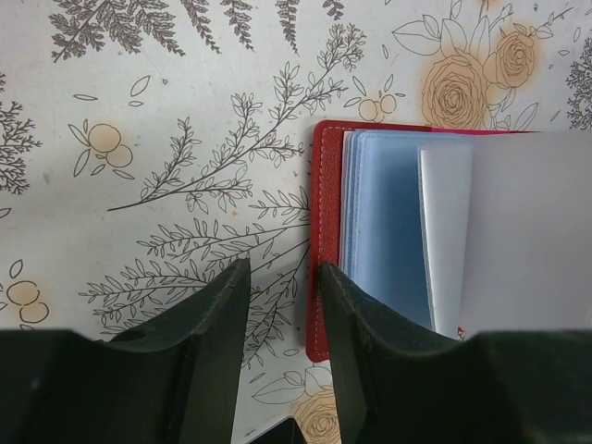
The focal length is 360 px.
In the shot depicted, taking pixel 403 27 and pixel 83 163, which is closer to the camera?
pixel 83 163

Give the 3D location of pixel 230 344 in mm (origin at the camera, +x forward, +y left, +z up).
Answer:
(103, 17, -34)

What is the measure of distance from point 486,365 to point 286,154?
123 millimetres

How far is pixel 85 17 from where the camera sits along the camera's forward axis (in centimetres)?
11.6

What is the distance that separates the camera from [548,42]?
184 millimetres

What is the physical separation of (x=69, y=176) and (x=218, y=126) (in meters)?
0.055

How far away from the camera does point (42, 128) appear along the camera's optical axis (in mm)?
118

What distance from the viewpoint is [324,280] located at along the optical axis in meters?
0.139

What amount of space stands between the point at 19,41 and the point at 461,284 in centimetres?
17.9

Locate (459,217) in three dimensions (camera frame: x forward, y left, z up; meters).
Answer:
(0.141, -0.066, 0.003)

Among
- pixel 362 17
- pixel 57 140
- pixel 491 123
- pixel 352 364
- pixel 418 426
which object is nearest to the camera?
pixel 418 426

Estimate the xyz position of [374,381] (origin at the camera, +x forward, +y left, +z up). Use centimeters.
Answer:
(6.2, -1.5, -2.7)

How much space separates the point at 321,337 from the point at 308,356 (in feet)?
0.037

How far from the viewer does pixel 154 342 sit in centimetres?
6.7

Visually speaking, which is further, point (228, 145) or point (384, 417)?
point (228, 145)

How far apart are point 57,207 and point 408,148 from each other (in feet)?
0.444

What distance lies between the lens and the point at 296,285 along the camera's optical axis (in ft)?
0.530

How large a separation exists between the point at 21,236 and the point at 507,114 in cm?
22.1

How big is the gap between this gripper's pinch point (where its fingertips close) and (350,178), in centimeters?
4.6

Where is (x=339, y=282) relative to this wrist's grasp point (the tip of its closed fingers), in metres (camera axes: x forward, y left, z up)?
(-0.034, -0.018, 0.000)

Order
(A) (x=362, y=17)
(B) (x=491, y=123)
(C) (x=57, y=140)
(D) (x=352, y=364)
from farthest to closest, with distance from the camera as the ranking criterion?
(B) (x=491, y=123) > (A) (x=362, y=17) > (C) (x=57, y=140) > (D) (x=352, y=364)

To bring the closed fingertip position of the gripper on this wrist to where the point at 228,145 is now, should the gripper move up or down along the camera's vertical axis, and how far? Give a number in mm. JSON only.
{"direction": "up", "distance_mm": 49}

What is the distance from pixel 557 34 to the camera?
7.28 inches

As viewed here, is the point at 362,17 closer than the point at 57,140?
No

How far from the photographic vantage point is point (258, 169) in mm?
146

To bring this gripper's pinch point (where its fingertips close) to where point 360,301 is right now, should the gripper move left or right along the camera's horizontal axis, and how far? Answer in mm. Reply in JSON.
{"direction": "right", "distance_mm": 21}

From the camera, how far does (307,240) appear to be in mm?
159
